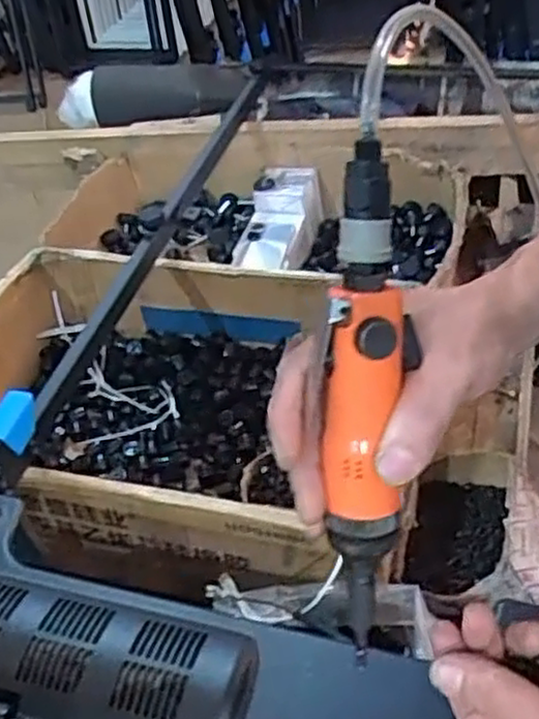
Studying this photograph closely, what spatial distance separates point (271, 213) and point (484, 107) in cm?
36.4

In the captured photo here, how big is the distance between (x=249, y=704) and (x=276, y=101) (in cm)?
99.6

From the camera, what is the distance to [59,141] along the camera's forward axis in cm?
127.1

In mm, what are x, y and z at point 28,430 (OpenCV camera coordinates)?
(-218, 63, 703)

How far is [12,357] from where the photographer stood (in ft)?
3.31

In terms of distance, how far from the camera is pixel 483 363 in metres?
0.38

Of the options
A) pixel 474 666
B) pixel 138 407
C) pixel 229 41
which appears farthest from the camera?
pixel 229 41

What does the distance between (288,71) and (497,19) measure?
13.42 inches

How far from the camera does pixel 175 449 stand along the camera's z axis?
0.94 metres

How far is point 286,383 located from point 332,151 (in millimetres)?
886

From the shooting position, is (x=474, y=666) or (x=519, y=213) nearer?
(x=474, y=666)

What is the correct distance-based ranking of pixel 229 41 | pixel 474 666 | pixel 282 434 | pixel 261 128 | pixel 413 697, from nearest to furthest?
1. pixel 282 434
2. pixel 474 666
3. pixel 413 697
4. pixel 261 128
5. pixel 229 41

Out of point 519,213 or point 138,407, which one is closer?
point 138,407

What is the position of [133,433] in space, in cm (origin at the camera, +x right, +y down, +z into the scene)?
(-16.8, 9.1, 96.4)

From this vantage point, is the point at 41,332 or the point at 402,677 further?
the point at 41,332

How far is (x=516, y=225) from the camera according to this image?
1.25 metres

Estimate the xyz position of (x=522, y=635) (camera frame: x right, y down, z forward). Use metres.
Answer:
(0.139, 0.152, 0.427)

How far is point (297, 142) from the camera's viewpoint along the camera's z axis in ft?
3.93

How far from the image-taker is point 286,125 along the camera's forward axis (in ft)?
3.89

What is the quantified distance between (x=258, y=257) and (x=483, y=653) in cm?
76.2

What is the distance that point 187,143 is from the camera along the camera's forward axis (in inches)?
49.57

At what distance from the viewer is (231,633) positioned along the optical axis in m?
0.54

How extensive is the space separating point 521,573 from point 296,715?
1.076 ft
